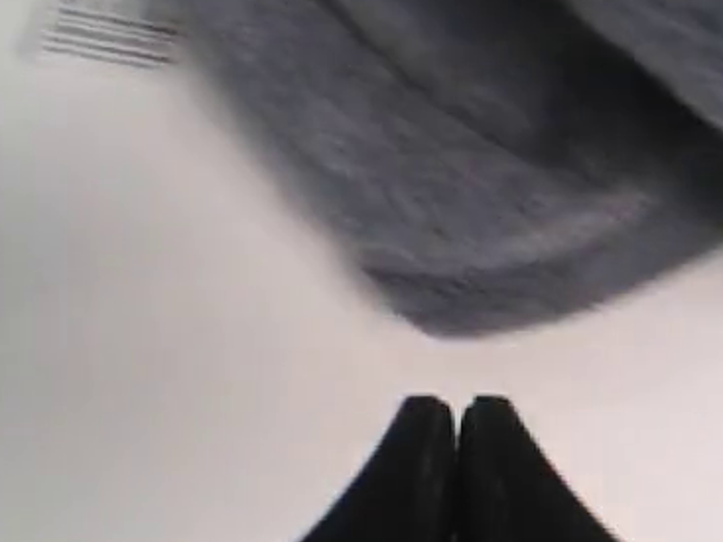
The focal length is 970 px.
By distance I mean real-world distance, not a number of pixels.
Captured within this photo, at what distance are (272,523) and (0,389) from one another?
0.06 m

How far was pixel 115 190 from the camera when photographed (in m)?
0.20

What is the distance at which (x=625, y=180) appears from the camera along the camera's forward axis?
0.17 metres

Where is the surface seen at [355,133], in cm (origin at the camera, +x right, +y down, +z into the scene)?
(-0.1, -2.4, 16.9)

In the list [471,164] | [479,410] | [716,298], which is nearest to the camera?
[479,410]

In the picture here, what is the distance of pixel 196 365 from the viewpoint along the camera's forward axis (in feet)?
0.66

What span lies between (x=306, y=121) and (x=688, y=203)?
69 mm

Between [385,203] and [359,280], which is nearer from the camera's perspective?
[385,203]

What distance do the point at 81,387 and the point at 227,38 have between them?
0.259ft

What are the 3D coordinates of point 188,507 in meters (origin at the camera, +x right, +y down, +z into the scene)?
(-0.035, 0.048, 0.202)

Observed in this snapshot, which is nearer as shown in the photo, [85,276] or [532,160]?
[532,160]

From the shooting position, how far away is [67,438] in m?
0.20

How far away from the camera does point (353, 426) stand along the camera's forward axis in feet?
0.65

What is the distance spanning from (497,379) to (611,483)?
31 mm

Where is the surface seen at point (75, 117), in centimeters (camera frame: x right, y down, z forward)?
(-5.8, -3.2, 20.5)

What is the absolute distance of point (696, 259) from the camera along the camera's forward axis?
0.573ft

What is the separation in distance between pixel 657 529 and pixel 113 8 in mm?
152

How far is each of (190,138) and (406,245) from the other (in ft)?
0.18

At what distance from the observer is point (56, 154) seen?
0.20 m

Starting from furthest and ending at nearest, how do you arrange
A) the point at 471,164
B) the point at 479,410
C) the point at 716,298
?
the point at 716,298
the point at 471,164
the point at 479,410

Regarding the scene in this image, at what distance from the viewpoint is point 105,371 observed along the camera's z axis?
0.20m

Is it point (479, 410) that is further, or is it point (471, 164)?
point (471, 164)

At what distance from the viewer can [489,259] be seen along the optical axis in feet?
0.56
